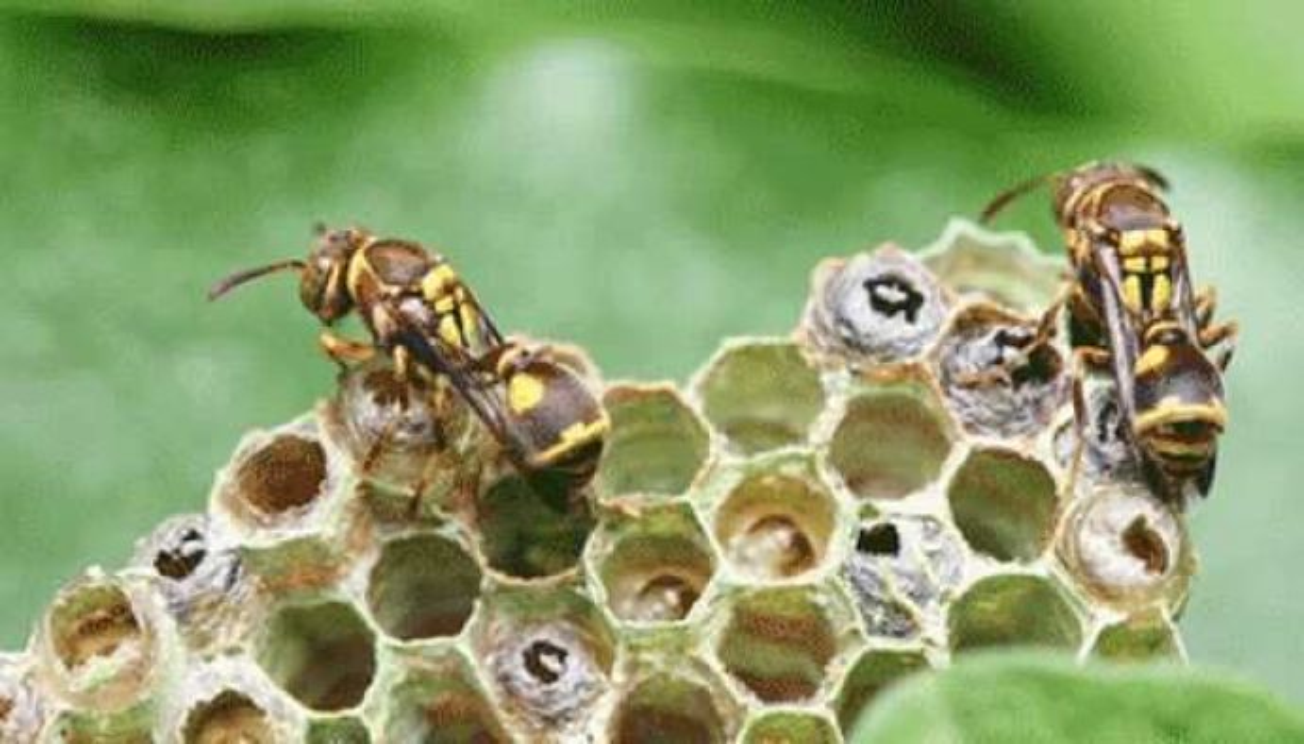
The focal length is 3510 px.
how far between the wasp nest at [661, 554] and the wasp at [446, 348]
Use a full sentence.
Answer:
A straight line from the wasp nest at [661, 554] to the wasp at [446, 348] would be 1.0cm long.
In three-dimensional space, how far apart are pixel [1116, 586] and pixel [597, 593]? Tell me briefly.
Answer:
Taking depth into account, pixel [1116, 586] and pixel [597, 593] are 1.6cm apart.
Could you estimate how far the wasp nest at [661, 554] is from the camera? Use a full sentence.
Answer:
The z-distance from the camera to the wasp nest at [661, 554] is 11.3cm.
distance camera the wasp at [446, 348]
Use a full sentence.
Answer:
Looking through the camera, the wasp at [446, 348] is about 11.0cm away.
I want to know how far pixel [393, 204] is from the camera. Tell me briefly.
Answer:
Pixel [393, 204] appears at a camera distance of 12.8cm.
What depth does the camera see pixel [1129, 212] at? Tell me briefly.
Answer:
Looking through the camera, pixel [1129, 212] is about 11.8cm away.
